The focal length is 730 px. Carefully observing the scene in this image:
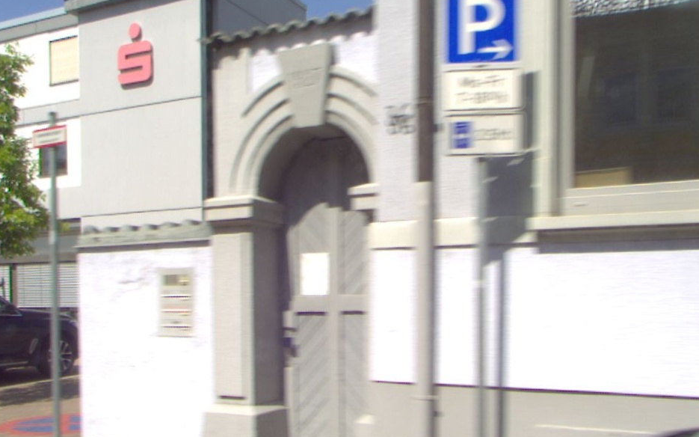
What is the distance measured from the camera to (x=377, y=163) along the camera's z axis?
491cm

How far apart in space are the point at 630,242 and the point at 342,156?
2.17 metres

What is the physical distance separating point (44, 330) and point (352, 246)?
9279 millimetres

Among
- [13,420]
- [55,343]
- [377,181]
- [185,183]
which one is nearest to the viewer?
[377,181]

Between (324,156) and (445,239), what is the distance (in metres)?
1.39

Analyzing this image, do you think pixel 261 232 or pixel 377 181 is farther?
pixel 261 232

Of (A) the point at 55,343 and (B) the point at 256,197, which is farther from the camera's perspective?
(A) the point at 55,343

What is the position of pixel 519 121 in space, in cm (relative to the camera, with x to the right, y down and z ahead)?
(92, -49, 408)

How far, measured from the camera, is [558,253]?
166 inches

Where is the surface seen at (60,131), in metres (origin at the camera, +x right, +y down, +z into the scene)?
(-2.35, -0.67, 6.10)

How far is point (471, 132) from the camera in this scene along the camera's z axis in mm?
4111

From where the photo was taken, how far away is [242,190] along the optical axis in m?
5.36

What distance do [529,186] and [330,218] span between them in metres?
1.64

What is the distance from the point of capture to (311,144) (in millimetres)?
5561

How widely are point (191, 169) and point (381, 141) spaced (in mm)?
15242

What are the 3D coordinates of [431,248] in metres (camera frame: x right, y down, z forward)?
(0.49, 0.17, 4.42)

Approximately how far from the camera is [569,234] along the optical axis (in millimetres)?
4154

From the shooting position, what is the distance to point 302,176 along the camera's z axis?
220 inches

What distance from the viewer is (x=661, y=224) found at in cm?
393

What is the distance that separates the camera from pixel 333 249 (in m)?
5.39

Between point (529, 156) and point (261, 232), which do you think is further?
point (261, 232)

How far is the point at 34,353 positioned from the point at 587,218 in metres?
11.1

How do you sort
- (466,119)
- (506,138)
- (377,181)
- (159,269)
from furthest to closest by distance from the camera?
1. (159,269)
2. (377,181)
3. (506,138)
4. (466,119)
